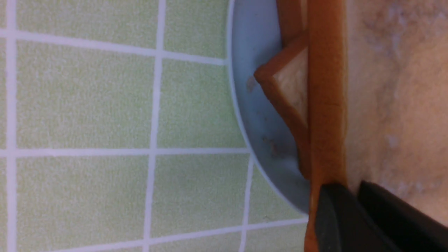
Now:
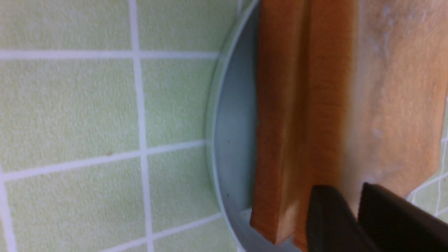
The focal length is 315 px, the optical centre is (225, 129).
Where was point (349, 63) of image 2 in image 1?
moved
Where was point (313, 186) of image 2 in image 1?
on the gripper
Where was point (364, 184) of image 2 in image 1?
on the gripper
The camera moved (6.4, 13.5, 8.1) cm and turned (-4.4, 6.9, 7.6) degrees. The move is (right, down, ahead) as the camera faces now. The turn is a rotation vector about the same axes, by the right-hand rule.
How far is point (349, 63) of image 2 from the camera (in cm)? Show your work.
In image 1: it moved, so can't triangulate
Depth ≈ 10.7 cm
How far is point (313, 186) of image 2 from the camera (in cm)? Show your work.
In image 1: it moves with the camera, so can't triangulate
Depth ≈ 11.4 cm
